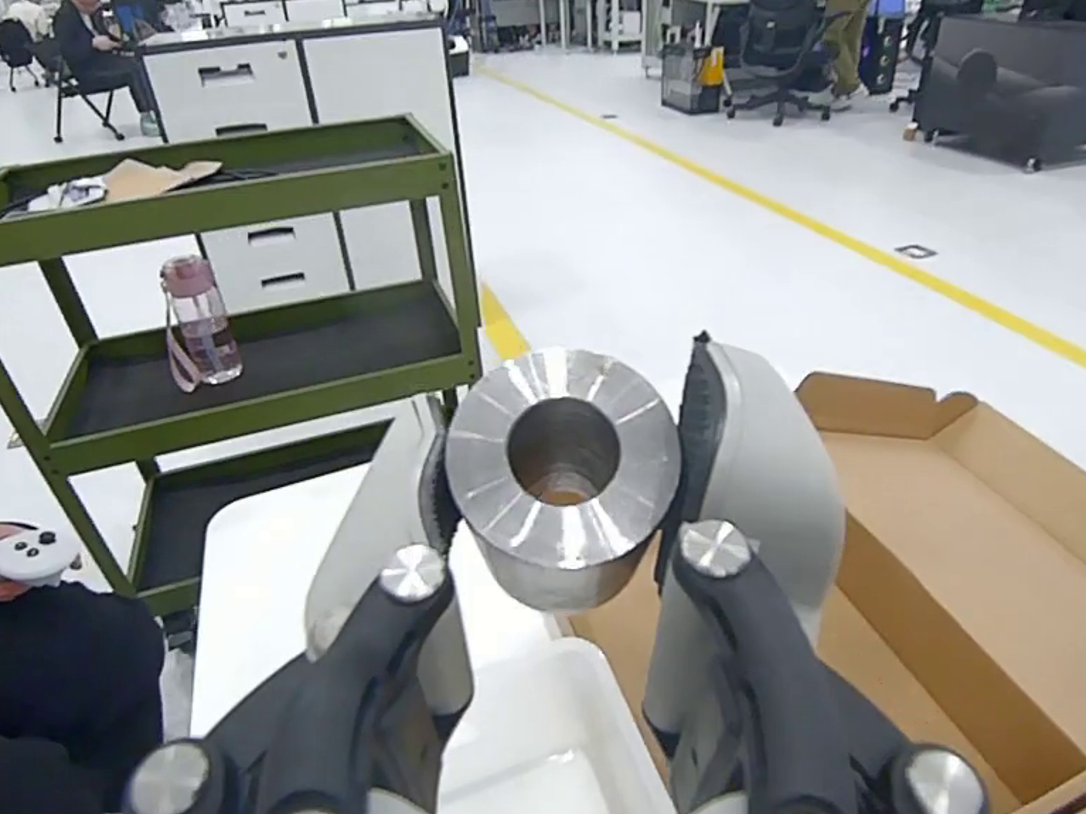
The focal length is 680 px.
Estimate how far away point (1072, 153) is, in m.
3.191
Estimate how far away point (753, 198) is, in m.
2.885
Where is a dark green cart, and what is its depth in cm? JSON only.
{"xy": [129, 391], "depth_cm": 105.8}
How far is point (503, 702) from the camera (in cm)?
36.8
